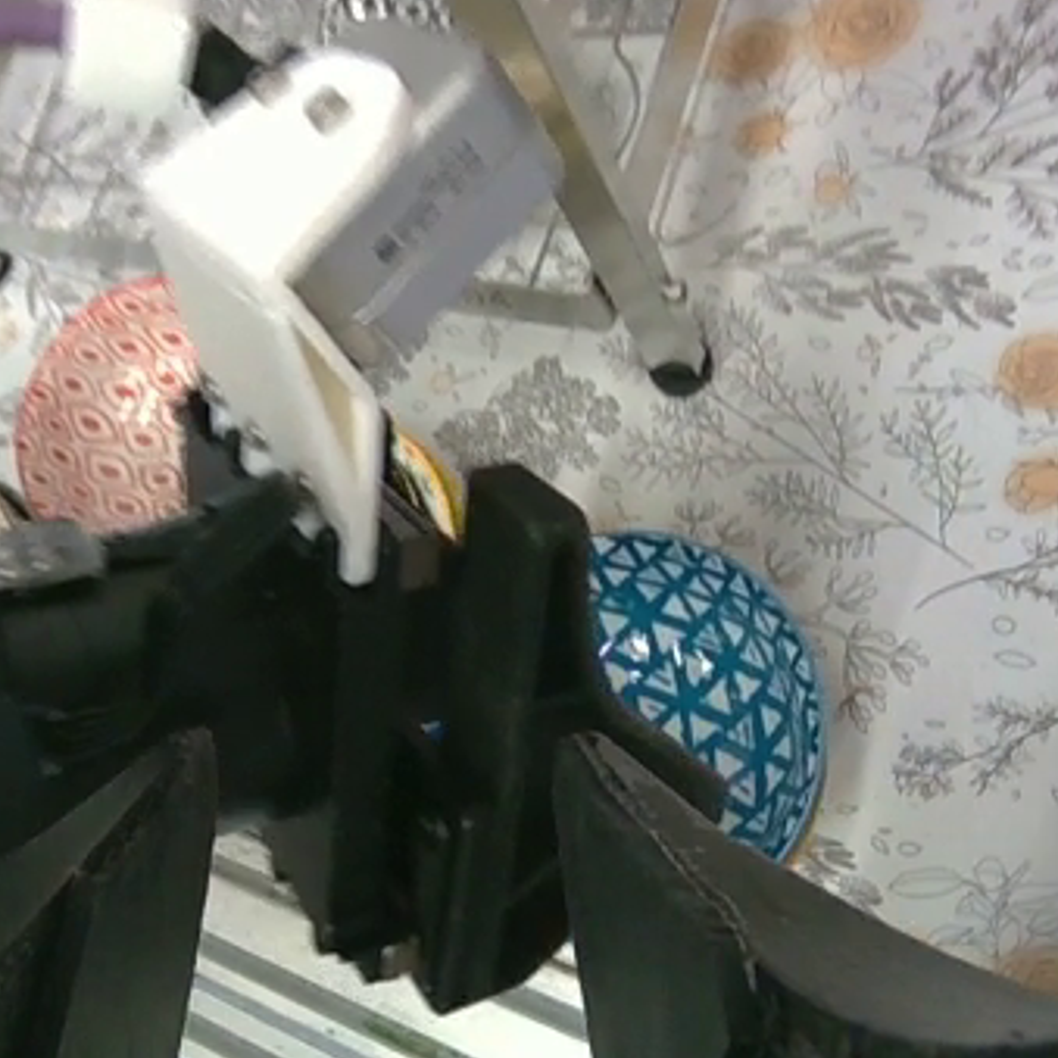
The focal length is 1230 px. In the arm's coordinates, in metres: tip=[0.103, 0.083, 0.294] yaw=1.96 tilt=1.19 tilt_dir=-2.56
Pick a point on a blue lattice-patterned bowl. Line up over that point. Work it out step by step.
Blue lattice-patterned bowl: pixel (703, 653)
Going straight down, the gripper lands at: (521, 752)
Error right in the picture ≈ -0.001 m
Error up in the picture ≈ 0.040 m
Picture right, in the arm's axes = (cos(yaw), sin(yaw)) = (cos(1.96), sin(1.96)) = (-0.379, 0.925)
Picture up, in the arm's axes = (-sin(yaw), cos(yaw)) = (-0.925, -0.379)
Move = error right * picture right + error up * picture up = -0.001 * (-0.379, 0.925) + 0.040 * (-0.925, -0.379) = (-0.037, -0.016) m
New position = tip + move = (0.103, 0.083) + (-0.037, -0.016) = (0.066, 0.067) m
Length of the move = sqrt((-0.037)^2 + (-0.016)^2) = 0.040 m
Lined up already (within 0.02 m)? 0.040 >= 0.02, so no
